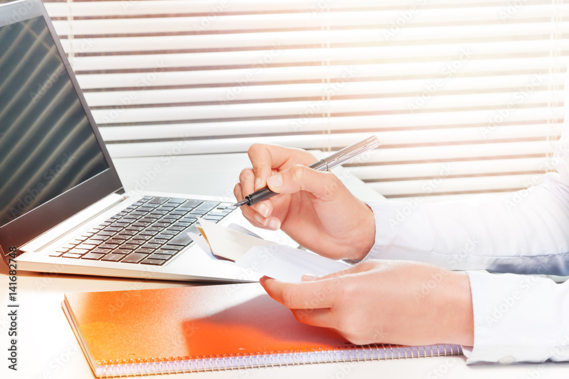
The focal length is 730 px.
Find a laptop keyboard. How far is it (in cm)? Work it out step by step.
Pixel: (144, 232)
Edge pixels: (50, 255), (233, 206)
Size in the image = √((233 − 50)² + (255 − 206)²) = 189 px
True size ≈ 15.6 cm
Distance from the camera = focal length × true size / size in the image = 730 × 15.6 / 189 = 60.3 cm
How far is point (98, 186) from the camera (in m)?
0.684
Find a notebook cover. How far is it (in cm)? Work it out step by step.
Pixel: (190, 324)
Edge pixels: (74, 317), (350, 344)
Size in the image = √((350 − 74)² + (344 − 317)²) = 277 px
True size ≈ 17.7 cm
Distance from the camera = focal length × true size / size in the image = 730 × 17.7 / 277 = 46.6 cm
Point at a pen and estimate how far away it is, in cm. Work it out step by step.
Pixel: (317, 166)
Edge pixels: (233, 205), (376, 139)
Size in the image = √((376 − 233)² + (205 − 139)²) = 157 px
True size ≈ 13.1 cm
Distance from the camera = focal length × true size / size in the image = 730 × 13.1 / 157 = 60.9 cm
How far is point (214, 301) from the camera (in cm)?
49.8
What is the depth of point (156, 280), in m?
0.543
